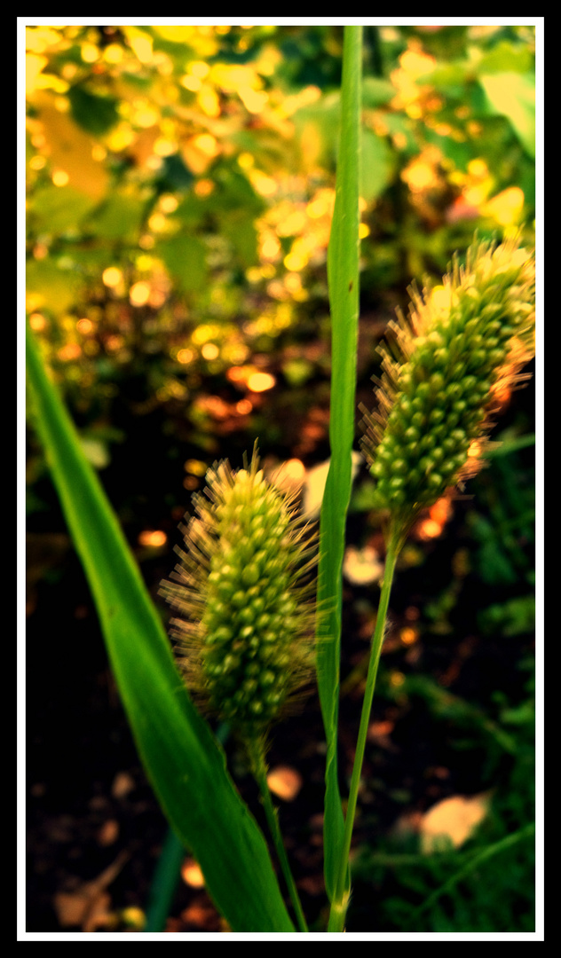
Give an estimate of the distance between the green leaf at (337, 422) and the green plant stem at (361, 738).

4.3 cm

